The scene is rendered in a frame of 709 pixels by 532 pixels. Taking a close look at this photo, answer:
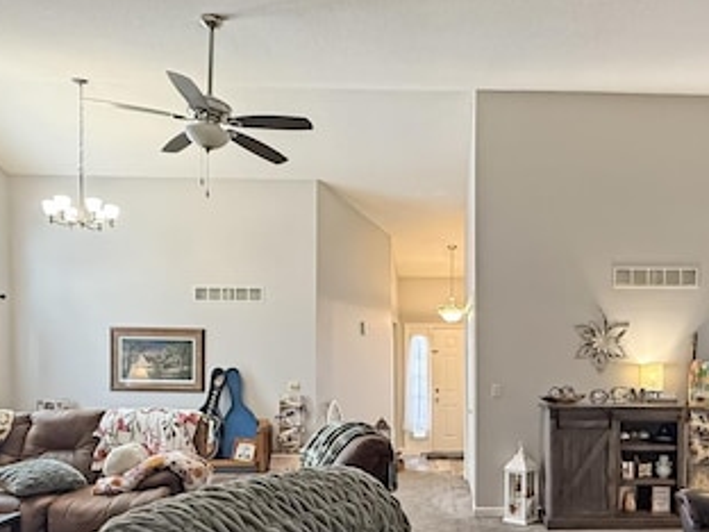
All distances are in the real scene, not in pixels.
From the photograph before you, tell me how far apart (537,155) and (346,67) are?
176 cm

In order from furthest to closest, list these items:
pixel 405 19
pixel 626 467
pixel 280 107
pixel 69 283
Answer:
pixel 69 283, pixel 280 107, pixel 626 467, pixel 405 19

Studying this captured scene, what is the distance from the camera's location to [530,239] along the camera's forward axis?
19.5 ft

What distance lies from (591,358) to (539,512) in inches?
54.7

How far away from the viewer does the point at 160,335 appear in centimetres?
787

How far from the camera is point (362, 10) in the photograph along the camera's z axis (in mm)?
4437

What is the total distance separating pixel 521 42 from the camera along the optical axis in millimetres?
4785

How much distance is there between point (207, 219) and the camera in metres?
8.04

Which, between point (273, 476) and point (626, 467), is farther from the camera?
point (626, 467)

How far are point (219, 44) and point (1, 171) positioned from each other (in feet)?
13.8

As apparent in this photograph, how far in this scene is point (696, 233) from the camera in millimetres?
5815

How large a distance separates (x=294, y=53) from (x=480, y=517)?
3862 mm

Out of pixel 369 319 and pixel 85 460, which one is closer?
pixel 85 460

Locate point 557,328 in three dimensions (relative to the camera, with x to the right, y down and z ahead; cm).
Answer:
(175, 54, 581)

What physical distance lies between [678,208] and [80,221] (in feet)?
17.1

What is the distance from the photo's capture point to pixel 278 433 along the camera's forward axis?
294 inches

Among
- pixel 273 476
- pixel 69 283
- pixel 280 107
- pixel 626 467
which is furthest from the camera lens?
pixel 69 283

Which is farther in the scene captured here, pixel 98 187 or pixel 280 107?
pixel 98 187

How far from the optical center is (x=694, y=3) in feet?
13.1

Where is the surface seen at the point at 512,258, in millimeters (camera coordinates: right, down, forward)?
(1365, -57, 5934)

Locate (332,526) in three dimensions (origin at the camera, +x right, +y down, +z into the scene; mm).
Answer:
(-57, 710, 1850)

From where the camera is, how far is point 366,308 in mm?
9129

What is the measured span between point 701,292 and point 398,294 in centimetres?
632
